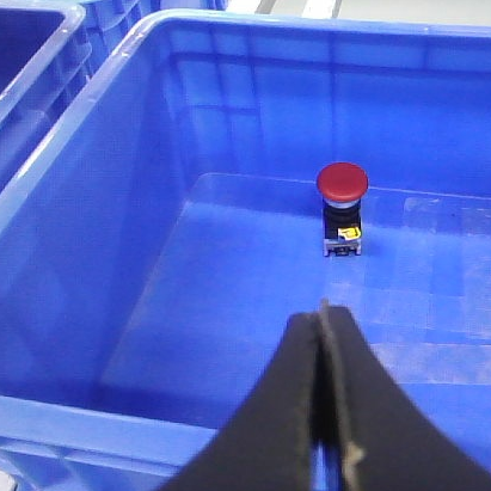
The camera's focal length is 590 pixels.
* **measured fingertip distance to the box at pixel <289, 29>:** 0.353 m
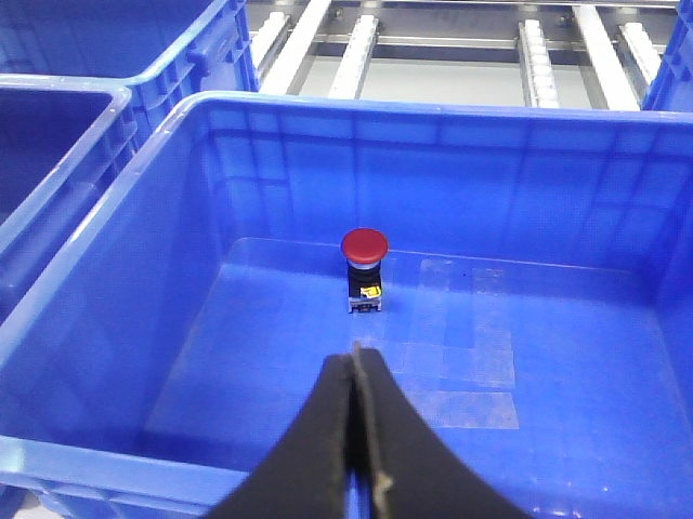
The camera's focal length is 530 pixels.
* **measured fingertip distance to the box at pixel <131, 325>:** 0.299 m
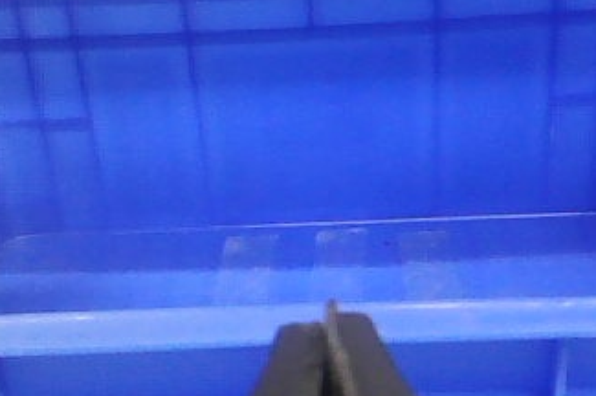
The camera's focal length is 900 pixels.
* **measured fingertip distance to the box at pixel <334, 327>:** 0.012 m
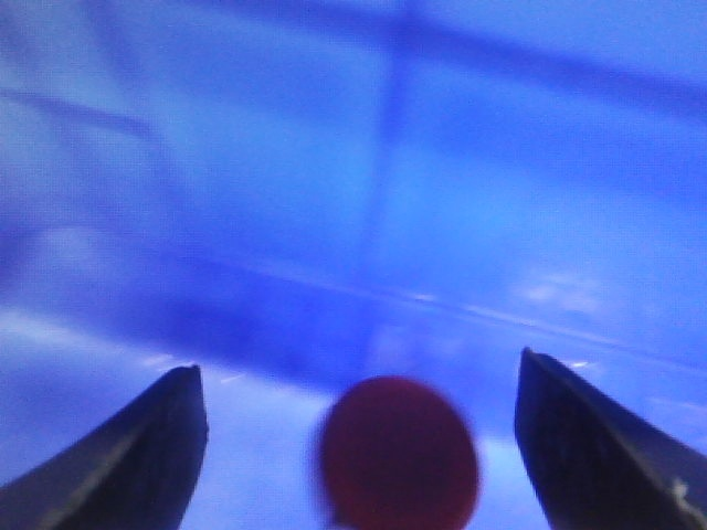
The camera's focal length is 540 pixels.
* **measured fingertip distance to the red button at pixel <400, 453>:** 0.017 m
